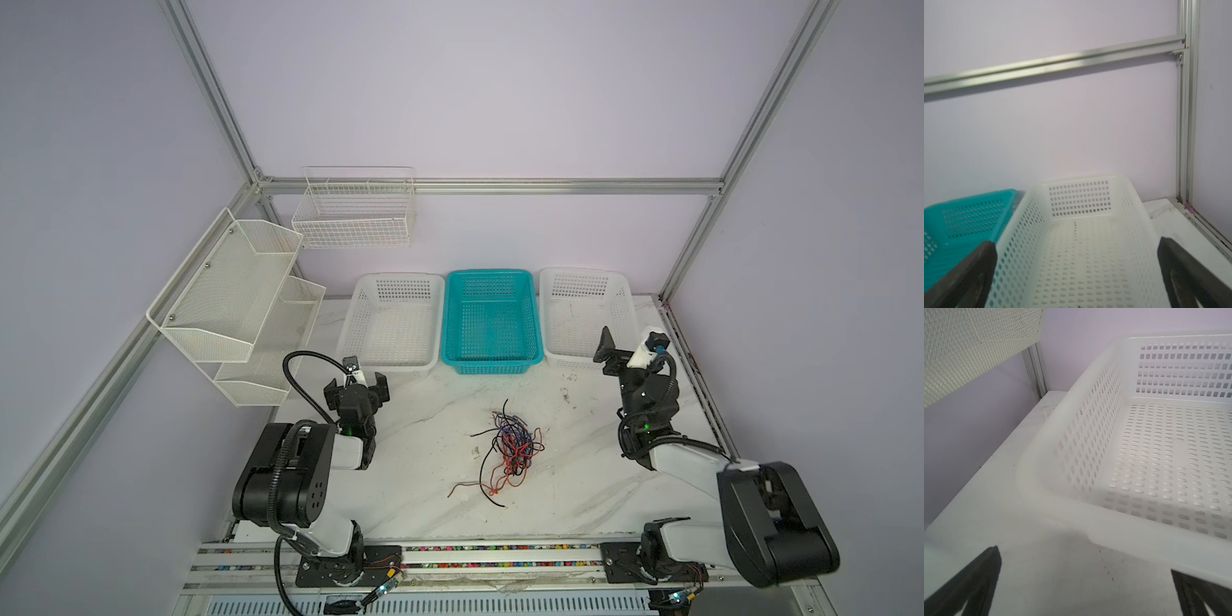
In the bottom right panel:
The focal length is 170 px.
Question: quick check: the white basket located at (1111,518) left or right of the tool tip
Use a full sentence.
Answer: Relative to the gripper, the white basket located at (1111,518) is on the right.

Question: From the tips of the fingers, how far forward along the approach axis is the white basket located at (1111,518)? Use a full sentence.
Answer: Looking down the gripper's axis, the fingertips are behind the white basket located at (1111,518) by 0.9 cm.

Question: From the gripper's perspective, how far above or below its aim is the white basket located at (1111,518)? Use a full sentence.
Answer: The up/down move of the end effector in its own frame that lines it up with the white basket located at (1111,518) is 1.9 cm up.

